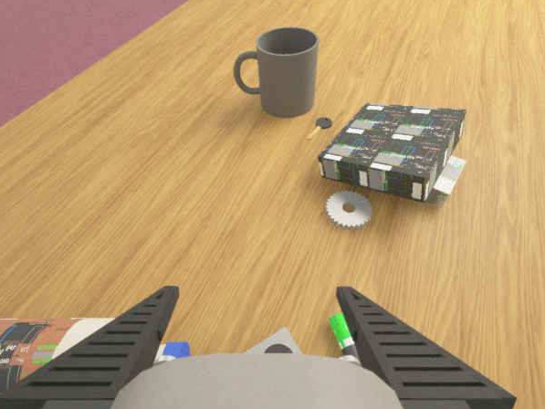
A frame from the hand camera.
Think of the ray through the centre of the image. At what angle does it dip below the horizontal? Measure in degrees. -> 52
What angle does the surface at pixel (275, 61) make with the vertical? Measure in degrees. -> 0
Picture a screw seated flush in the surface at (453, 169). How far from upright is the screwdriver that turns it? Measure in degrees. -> 0
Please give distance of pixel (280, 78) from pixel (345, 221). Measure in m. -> 0.216
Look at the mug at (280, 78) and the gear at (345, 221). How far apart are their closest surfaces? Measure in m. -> 0.161
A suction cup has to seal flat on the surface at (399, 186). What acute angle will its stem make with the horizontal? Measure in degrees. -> 0
